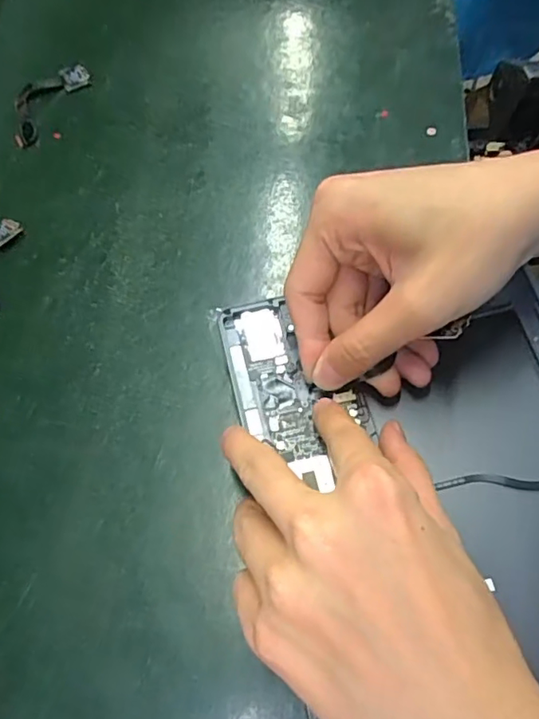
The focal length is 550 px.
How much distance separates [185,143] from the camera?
39.5cm

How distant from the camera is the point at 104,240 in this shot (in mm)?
360

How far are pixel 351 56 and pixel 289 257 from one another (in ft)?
0.602

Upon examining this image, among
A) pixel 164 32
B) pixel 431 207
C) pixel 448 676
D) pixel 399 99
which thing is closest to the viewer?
pixel 448 676

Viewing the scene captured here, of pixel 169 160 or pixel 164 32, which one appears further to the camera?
pixel 164 32

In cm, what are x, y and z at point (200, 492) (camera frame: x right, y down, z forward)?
(-3.5, 6.9, 27.8)

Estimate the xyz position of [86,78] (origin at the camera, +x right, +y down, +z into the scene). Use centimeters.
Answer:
(-13.2, -20.3, 42.8)

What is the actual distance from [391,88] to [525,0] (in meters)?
0.572

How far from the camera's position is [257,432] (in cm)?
26.9

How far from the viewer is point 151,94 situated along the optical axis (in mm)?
419

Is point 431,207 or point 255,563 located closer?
point 255,563

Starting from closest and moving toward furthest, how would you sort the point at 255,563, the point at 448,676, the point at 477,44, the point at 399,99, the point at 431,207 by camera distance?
the point at 448,676 < the point at 255,563 < the point at 431,207 < the point at 399,99 < the point at 477,44

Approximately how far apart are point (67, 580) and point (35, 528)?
32 millimetres

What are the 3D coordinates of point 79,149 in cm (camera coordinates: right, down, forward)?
(-12.8, -14.1, 39.4)

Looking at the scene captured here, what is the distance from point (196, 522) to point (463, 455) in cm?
13.7

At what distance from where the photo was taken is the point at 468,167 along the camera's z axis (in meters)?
0.236

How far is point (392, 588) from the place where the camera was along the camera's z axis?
0.536 feet

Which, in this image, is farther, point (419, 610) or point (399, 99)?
point (399, 99)

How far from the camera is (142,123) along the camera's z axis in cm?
40.6

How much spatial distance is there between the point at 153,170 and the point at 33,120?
9.7 cm

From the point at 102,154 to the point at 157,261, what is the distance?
0.321 ft

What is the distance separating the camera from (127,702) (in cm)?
23.4

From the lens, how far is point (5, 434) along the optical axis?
0.299 metres
